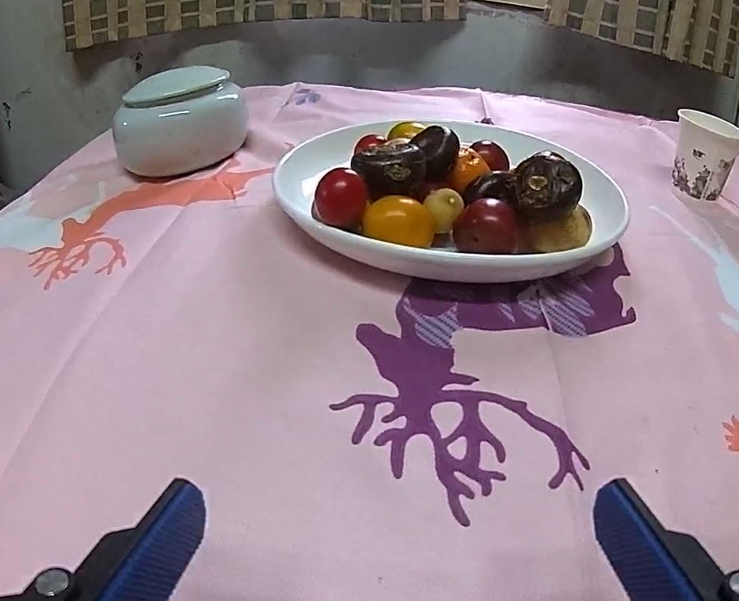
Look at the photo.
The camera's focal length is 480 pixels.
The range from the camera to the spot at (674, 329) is 24.6 cm.
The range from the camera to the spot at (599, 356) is 22.9 cm.
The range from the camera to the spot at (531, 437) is 19.0 cm.
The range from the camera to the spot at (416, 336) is 23.9 cm.
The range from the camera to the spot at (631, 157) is 45.7 cm.
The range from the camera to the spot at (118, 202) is 37.5 cm.
